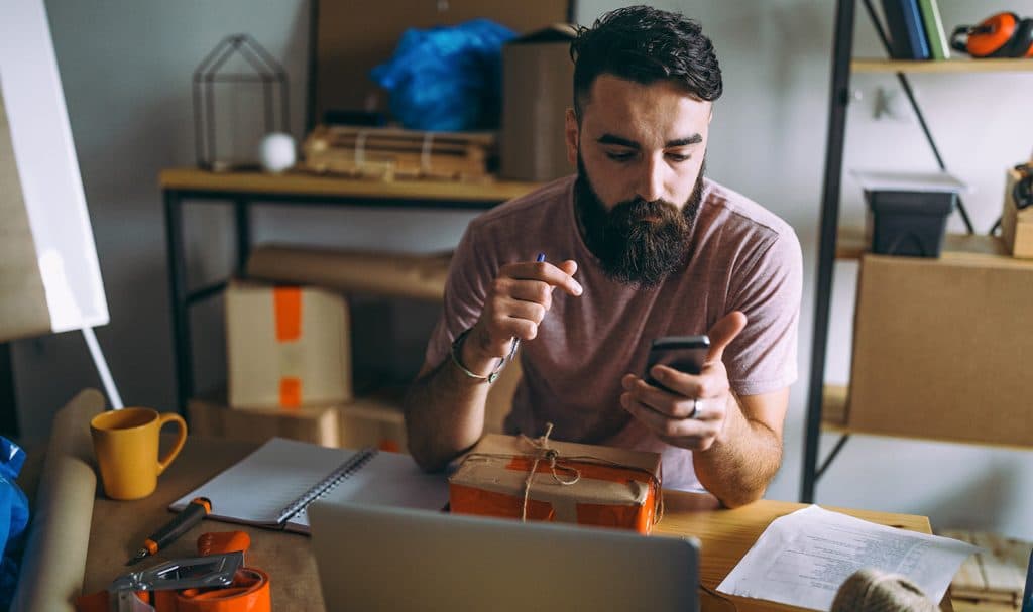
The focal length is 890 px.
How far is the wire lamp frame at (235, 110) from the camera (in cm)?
246.3
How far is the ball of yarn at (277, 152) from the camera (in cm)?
217.6
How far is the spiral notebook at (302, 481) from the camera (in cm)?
110.9
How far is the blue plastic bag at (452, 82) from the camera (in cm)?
210.0
